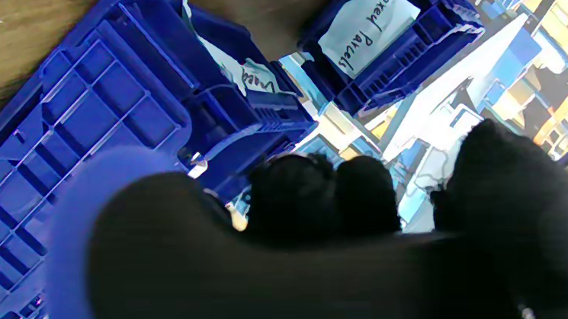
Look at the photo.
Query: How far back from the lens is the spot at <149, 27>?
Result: 30.1 centimetres
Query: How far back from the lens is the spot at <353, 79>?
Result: 59.0 centimetres
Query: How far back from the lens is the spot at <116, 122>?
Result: 29.8 centimetres
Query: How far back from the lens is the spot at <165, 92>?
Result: 28.5 centimetres
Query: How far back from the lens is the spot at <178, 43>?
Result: 32.5 centimetres
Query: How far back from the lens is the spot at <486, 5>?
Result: 99.4 centimetres
